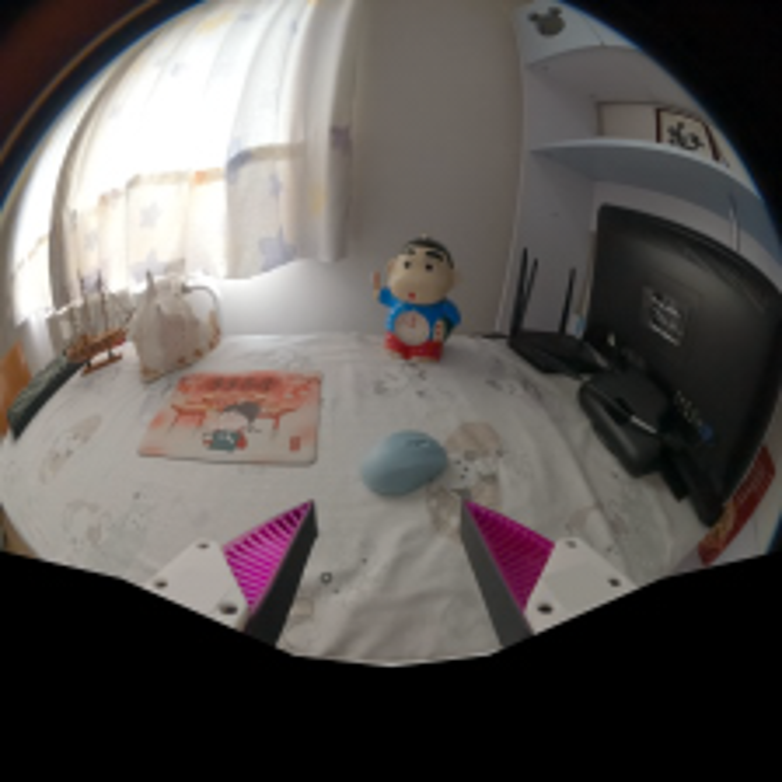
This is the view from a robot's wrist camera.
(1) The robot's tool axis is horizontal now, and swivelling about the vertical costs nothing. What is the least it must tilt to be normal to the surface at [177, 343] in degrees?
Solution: 2°
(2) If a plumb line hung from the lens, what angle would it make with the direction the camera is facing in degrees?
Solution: 56°
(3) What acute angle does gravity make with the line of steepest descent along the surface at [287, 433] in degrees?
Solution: 89°
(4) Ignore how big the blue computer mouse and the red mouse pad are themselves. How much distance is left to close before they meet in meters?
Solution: 0.062 m
